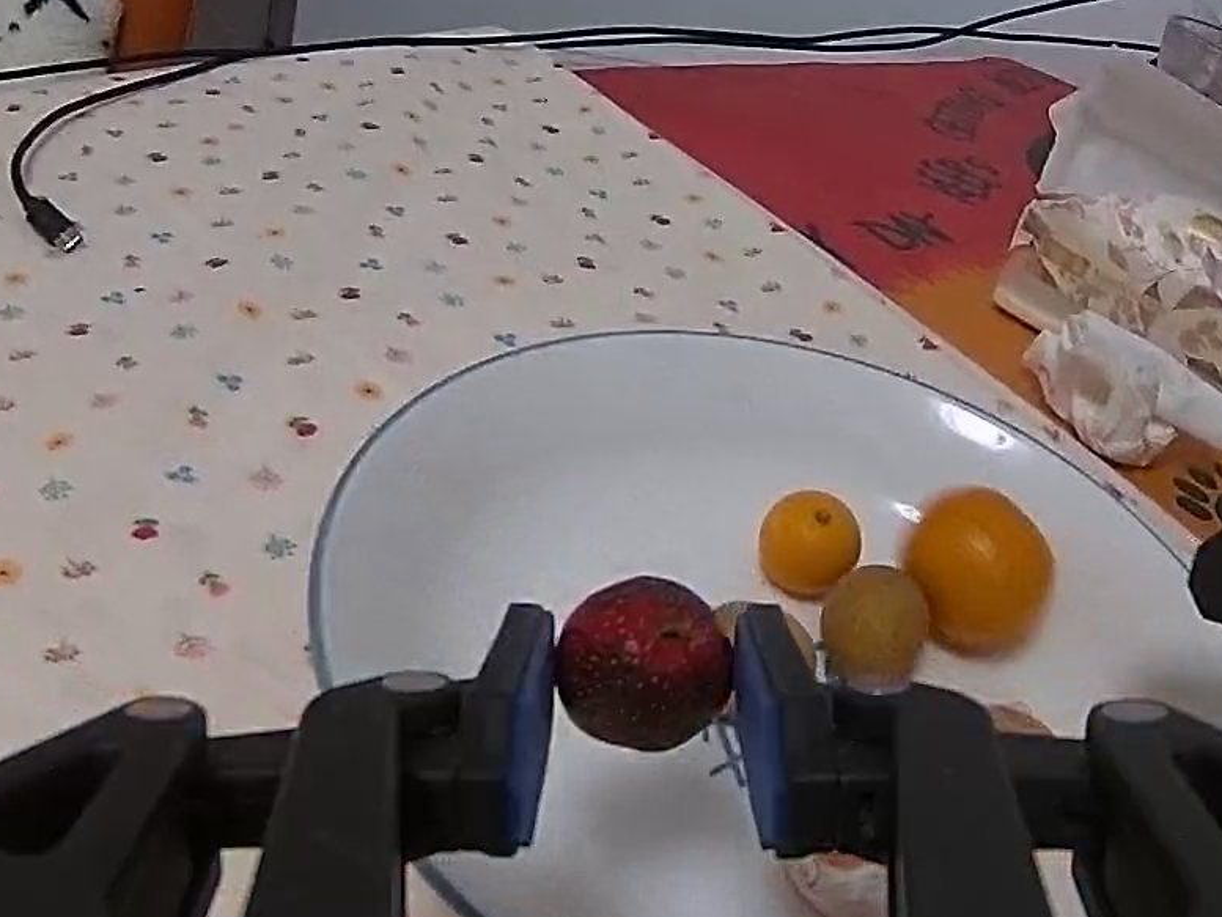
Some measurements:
For my lab report, what is the width of the orange fruit at pixel (980, 557)? Measure in cm. Number only.
3.1
How far is the red fruit at pixel (640, 650) away from the white plate at pixel (552, 472)? Measure in cm. Number only.
13.6
Identify whichever of the orange fruit at pixel (980, 557) and the red fruit at pixel (640, 650) lies farther from the camera.
orange fruit
